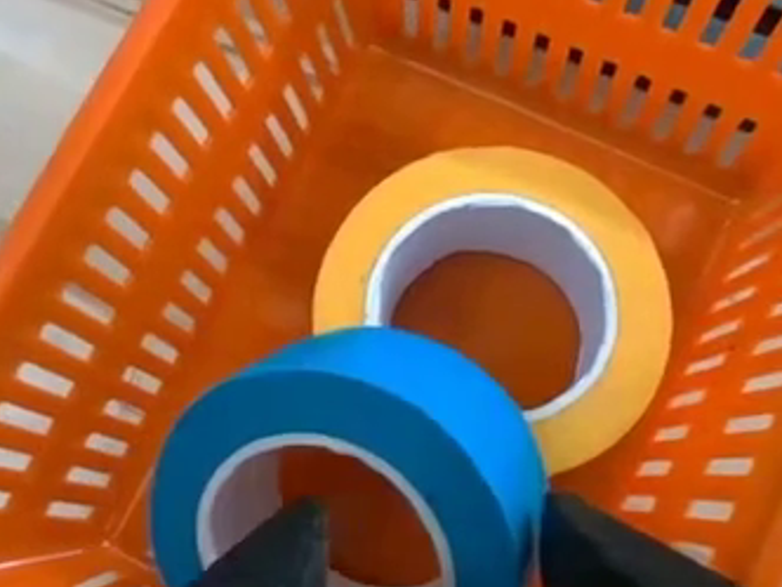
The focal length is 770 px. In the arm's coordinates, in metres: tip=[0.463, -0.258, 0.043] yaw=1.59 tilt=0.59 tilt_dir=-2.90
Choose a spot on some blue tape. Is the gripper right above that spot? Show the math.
Blue tape: at (366, 392)
Where the gripper would land: (446, 523)
Gap right in the picture ≈ -0.010 m
Gap up in the picture ≈ 0.016 m
Picture right, in the arm's axes = (cos(yaw), sin(yaw)) = (cos(1.59), sin(1.59)) = (-0.019, 1.000)
Picture up, in the arm's axes = (-sin(yaw), cos(yaw)) = (-1.000, -0.019)
Move = gap right × picture right + gap up × picture up = -0.010 × (-0.019, 1.000) + 0.016 × (-1.000, -0.019) = (-0.016, -0.010) m
New position = tip + move = (0.463, -0.258) + (-0.016, -0.010) = (0.447, -0.268) m
Length of the move = √((-0.016)² + (-0.010)²) = 0.019 m
Lined up (within 0.02 m)? 0.019 < 0.02, so yes
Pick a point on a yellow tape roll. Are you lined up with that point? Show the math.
Yellow tape roll: at (502, 201)
Where the gripper would land: (446, 523)
Gap right in the picture ≈ 0.010 m
Gap up in the picture ≈ 0.055 m
Picture right, in the arm's axes = (cos(yaw), sin(yaw)) = (cos(1.59), sin(1.59)) = (-0.019, 1.000)
Picture up, in the arm's axes = (-sin(yaw), cos(yaw)) = (-1.000, -0.019)
Move = gap right × picture right + gap up × picture up = 0.010 × (-0.019, 1.000) + 0.055 × (-1.000, -0.019) = (-0.055, 0.009) m
New position = tip + move = (0.463, -0.258) + (-0.055, 0.009) = (0.408, -0.249) m
Length of the move = √((-0.055)² + 0.009²) = 0.056 m
Lined up (within 0.02 m)? 0.056 ≥ 0.02, so no
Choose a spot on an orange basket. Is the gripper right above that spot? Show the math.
Orange basket: at (764, 95)
Where the gripper would land: (446, 523)
Gap right in the picture ≈ 0.056 m
Gap up in the picture ≈ 0.074 m
Picture right, in the arm's axes = (cos(yaw), sin(yaw)) = (cos(1.59), sin(1.59)) = (-0.019, 1.000)
Picture up, in the arm's axes = (-sin(yaw), cos(yaw)) = (-1.000, -0.019)
Move = gap right × picture right + gap up × picture up = 0.056 × (-0.019, 1.000) + 0.074 × (-1.000, -0.019) = (-0.075, 0.055) m
New position = tip + move = (0.463, -0.258) + (-0.075, 0.055) = (0.388, -0.203) m
Length of the move = √((-0.075)² + 0.055²) = 0.093 m
Lined up (within 0.02 m)? 0.093 ≥ 0.02, so no
